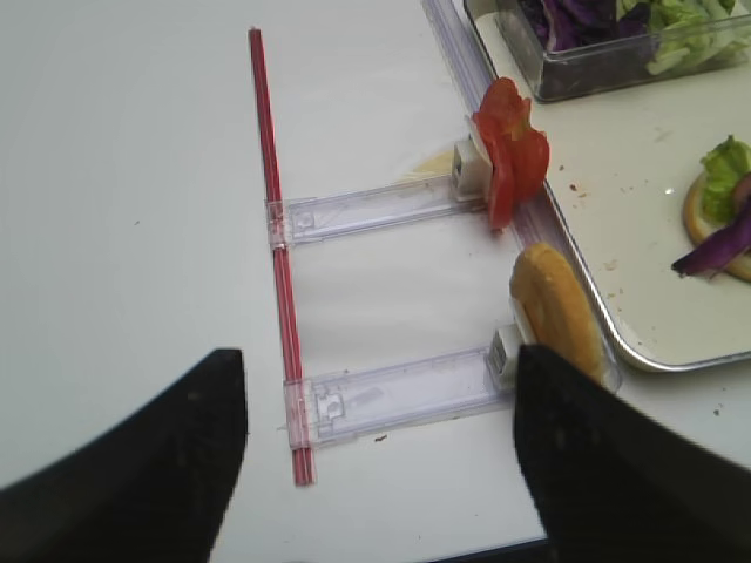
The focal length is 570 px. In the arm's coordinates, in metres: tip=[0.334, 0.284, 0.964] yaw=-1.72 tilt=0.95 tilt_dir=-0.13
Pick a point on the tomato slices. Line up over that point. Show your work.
Tomato slices: at (511, 158)
Where the gripper would land: (387, 532)
Gap right in the image ≈ 0.083 m
Gap up in the image ≈ 0.211 m
Image right, in the arm's axes = (cos(yaw), sin(yaw)) = (cos(-1.72), sin(-1.72)) = (-0.149, -0.989)
Image up, in the arm's axes = (-sin(yaw), cos(yaw)) = (0.989, -0.149)
Move = gap right × image right + gap up × image up = 0.083 × (-0.149, -0.989) + 0.211 × (0.989, -0.149) = (0.196, -0.114) m
New position = tip + move = (0.334, 0.284) + (0.196, -0.114) = (0.530, 0.170) m
Distance to move = √(0.196² + (-0.114)²) = 0.227 m
Lined up to begin with (within 0.02 m)? 0.227 ≥ 0.02, so no
